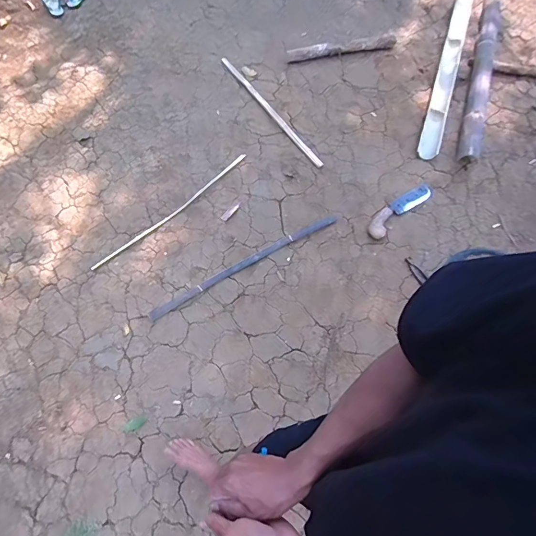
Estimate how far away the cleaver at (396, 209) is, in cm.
165.3
